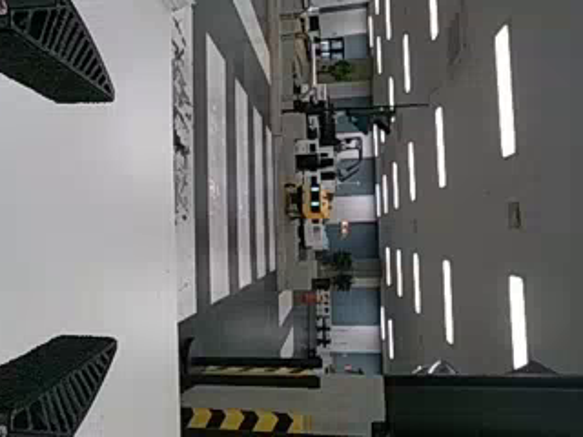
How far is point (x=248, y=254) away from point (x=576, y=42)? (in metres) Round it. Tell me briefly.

Roughly 3.4 m.

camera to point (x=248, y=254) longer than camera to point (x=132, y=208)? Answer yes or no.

Yes

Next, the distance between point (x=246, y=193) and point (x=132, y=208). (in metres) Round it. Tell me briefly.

That's roughly 4.0 m.

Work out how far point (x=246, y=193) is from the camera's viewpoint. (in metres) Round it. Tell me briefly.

Roughly 4.5 m.

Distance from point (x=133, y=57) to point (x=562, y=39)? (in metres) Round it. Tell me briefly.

Close to 3.6 m.

